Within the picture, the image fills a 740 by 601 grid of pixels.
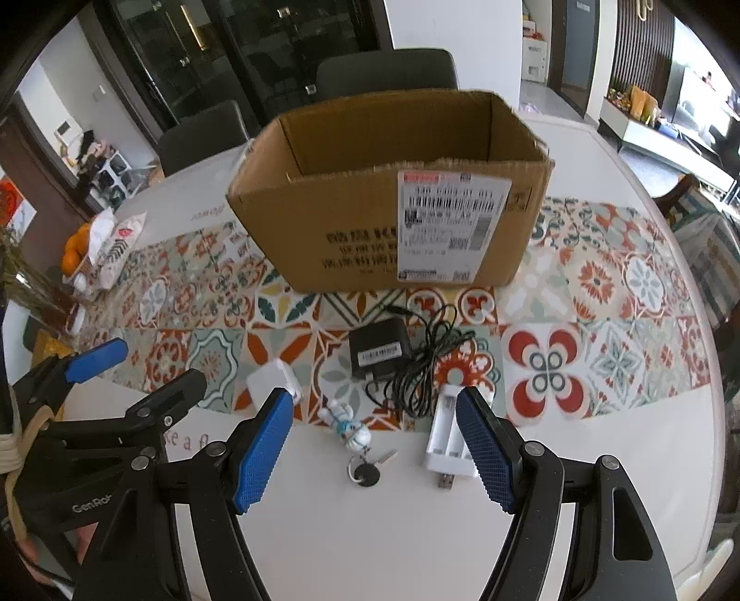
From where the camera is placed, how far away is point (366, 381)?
262mm

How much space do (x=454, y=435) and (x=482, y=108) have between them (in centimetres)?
31.7

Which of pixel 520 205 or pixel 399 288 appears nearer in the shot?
pixel 520 205

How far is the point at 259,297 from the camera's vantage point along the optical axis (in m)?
0.327

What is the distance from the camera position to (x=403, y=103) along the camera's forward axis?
0.749ft

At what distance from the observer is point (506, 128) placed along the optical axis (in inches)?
7.74

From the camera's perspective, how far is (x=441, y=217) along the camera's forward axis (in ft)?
0.628

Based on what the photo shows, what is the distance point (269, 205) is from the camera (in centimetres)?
18.7

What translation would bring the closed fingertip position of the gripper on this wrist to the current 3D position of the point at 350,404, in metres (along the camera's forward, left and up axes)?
(0.126, 0.023, -0.043)

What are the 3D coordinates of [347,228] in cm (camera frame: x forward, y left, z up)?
(21.0, 2.1, 6.9)

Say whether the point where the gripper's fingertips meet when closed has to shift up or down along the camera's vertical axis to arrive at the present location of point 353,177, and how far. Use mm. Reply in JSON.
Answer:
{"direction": "up", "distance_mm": 126}

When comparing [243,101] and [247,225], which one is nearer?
[247,225]

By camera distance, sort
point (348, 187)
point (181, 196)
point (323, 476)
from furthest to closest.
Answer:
point (181, 196) → point (323, 476) → point (348, 187)

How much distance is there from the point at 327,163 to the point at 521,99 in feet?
9.458

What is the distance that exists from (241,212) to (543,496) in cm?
24.0

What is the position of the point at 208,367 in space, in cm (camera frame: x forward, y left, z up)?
(30.0, 20.1, -6.0)

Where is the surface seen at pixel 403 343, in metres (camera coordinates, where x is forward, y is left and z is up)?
(0.238, -0.024, -0.021)

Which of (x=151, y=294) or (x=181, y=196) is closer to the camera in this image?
(x=151, y=294)

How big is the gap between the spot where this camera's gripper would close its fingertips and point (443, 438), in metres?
0.128

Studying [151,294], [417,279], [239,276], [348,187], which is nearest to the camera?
[348,187]

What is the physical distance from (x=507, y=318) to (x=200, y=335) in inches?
14.26

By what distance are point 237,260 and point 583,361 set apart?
0.444 meters

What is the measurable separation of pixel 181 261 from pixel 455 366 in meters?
0.448

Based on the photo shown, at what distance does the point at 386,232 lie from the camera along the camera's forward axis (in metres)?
0.211

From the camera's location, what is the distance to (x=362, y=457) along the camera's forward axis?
0.749ft

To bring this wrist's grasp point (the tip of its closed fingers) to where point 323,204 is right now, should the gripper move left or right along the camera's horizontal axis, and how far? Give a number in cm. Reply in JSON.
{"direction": "left", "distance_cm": 3.7}

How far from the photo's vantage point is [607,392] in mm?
207
